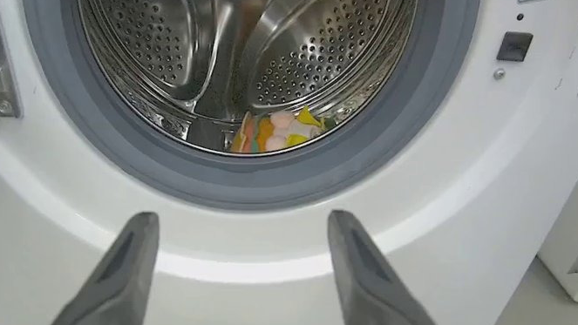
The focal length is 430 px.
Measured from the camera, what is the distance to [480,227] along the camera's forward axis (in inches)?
16.87

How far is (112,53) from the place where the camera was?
16.41 inches

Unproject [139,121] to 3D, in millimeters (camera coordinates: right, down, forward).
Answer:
(-159, -43, 448)

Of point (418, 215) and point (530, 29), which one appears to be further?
point (418, 215)

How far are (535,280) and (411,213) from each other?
57.3 centimetres

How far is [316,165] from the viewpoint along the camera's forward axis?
0.425 metres

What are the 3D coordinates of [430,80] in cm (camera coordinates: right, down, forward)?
(11.5, -6.7, 37.0)

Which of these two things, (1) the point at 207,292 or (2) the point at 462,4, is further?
(1) the point at 207,292

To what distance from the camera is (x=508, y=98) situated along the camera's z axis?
38.3 centimetres

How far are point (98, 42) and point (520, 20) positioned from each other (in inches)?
14.07

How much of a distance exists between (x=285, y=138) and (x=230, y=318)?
213mm

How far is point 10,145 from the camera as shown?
363 millimetres

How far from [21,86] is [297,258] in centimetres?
30.6

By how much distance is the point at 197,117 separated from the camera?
1.597 feet

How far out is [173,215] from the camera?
41.8 cm

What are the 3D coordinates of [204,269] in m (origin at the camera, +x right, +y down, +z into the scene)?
(-0.090, 0.114, 0.443)

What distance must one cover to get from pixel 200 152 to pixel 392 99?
210 millimetres

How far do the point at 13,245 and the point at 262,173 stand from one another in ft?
0.849

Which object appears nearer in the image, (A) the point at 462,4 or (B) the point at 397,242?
(A) the point at 462,4

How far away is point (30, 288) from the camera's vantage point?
428 millimetres

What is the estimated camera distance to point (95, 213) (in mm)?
408
